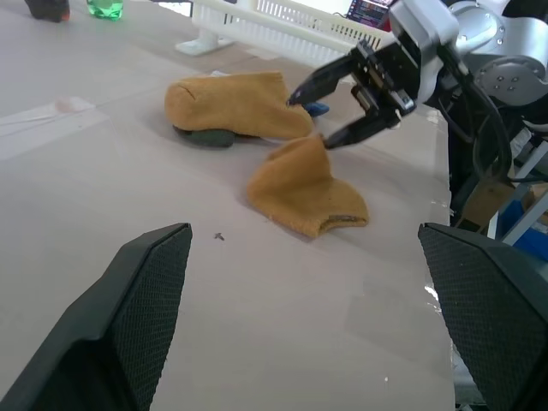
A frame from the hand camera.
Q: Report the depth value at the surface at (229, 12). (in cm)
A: Close to 48.9 centimeters.
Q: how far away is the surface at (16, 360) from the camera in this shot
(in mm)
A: Maybe 159 millimeters.
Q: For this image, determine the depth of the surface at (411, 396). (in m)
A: 0.197 meters, roughly.
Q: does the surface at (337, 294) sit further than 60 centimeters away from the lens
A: nope
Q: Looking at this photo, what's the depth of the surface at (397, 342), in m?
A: Around 0.224 meters.
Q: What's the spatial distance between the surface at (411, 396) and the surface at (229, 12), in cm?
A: About 52.0 centimeters apart.
